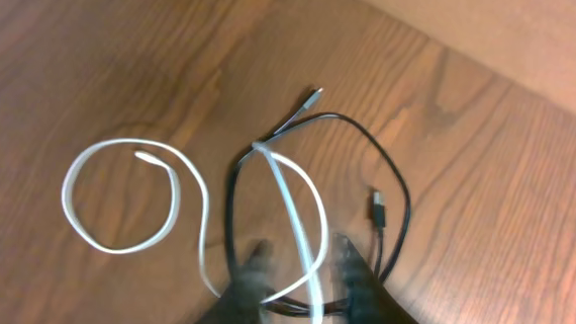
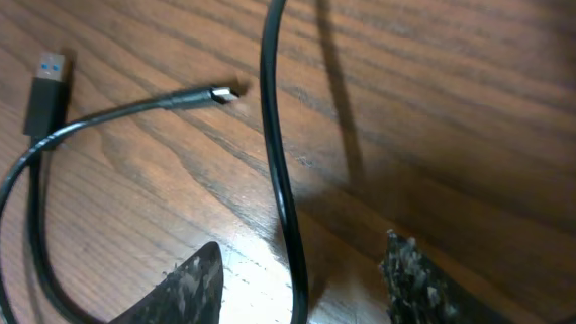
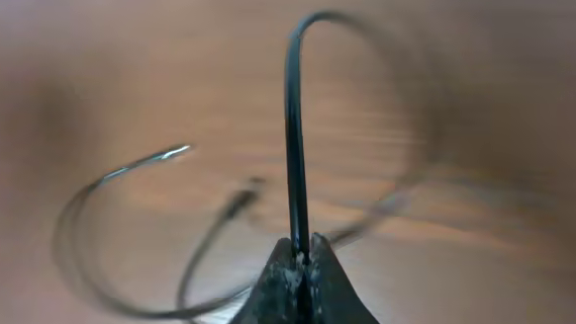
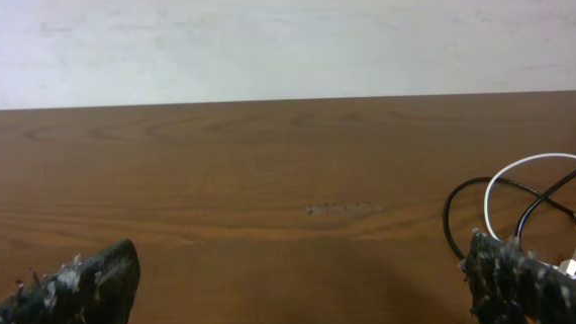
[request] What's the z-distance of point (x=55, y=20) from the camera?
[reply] 21.3 inches
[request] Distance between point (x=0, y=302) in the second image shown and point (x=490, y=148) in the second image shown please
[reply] 8.6 inches
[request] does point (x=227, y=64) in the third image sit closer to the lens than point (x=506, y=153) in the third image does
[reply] No
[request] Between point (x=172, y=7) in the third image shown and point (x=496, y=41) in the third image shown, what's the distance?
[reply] 12.1 inches
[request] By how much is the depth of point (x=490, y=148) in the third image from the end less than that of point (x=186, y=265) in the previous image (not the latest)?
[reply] 7.4 inches
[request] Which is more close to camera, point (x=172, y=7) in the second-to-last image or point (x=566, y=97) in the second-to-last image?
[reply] Point (x=566, y=97) in the second-to-last image
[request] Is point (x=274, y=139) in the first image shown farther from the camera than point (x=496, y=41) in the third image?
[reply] Yes
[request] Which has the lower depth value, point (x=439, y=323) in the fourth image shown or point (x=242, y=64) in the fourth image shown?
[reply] Point (x=439, y=323) in the fourth image shown
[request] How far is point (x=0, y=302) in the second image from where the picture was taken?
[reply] 6.3 inches
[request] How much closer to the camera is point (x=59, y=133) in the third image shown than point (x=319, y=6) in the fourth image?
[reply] 6.8 inches
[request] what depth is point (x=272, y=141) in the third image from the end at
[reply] 4.2 inches
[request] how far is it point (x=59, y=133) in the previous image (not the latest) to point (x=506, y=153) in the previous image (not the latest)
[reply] 16.4 inches
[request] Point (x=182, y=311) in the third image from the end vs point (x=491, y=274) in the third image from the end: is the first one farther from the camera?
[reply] No
